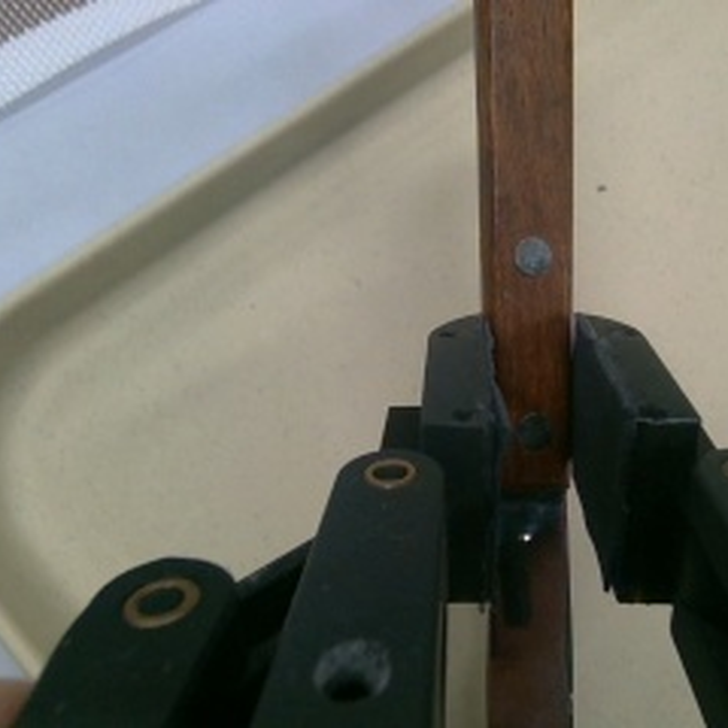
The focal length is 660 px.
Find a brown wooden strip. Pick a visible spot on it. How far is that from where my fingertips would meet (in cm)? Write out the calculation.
Where the fingertips would meet: pixel (520, 408), depth ≈ 11.4 cm
Brown wooden strip: pixel (520, 195), depth ≈ 9.2 cm
Forward = object depth − fingertip depth = 9.2 − 11.4 = -2.2 cm
Right of the fingertips ≈ -0.2 cm
Down from the fingertips ≈ -3.1 cm
Total distance = √(forward² + right² + down²) = √((-2.2)² + (-0.2)² + (-3.1)²) = 3.8 cm
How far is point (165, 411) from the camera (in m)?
0.130
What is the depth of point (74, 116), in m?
0.144
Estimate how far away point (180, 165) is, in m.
0.146
